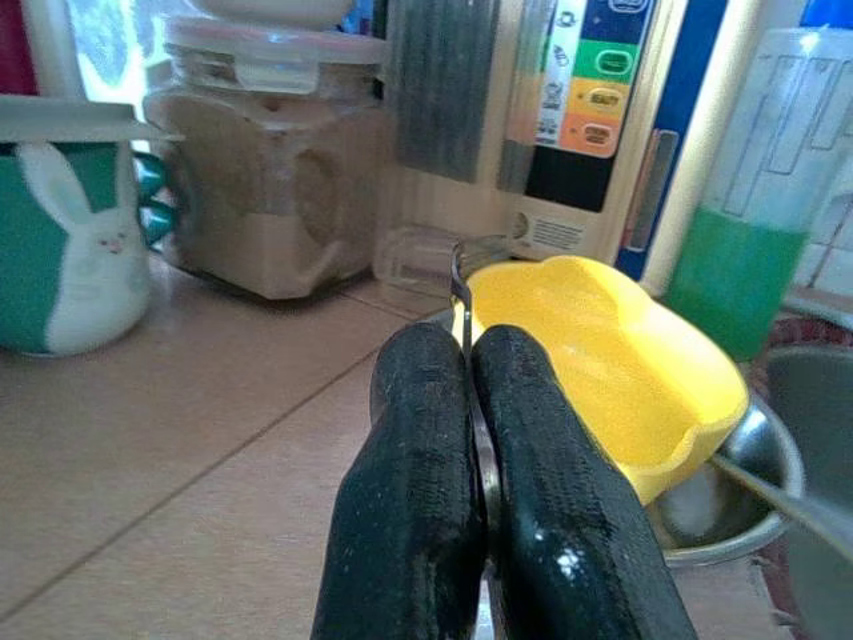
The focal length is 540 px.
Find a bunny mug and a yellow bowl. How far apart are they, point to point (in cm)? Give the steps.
Bunny mug: pixel (75, 280), depth ≈ 23.0 cm
Yellow bowl: pixel (649, 386), depth ≈ 22.7 cm
Gap across the image ≈ 25.0 cm
Depth gap = 23.0 - 22.7 = 0.3 cm
Straight-line distance = sqrt(gap across the image^2 + depth gap^2) = sqrt(25.0^2 + 0.3^2) = 25.0 cm
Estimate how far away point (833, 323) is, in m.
0.382
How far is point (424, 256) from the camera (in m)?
0.329
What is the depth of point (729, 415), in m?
0.185
